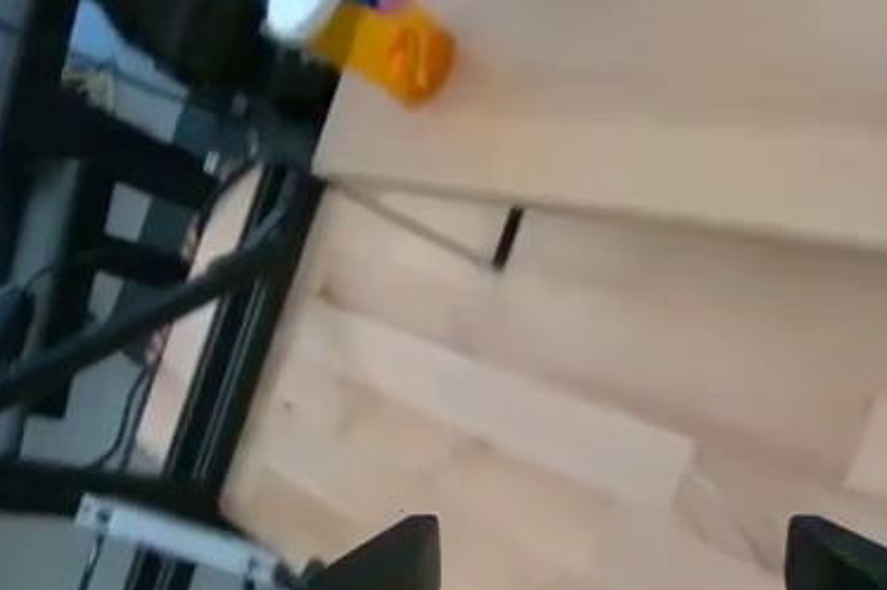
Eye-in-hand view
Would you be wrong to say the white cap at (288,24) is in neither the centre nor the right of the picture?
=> no
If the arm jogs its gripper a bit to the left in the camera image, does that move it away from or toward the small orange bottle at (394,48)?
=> toward
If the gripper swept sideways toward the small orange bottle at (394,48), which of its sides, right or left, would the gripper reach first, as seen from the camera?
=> right
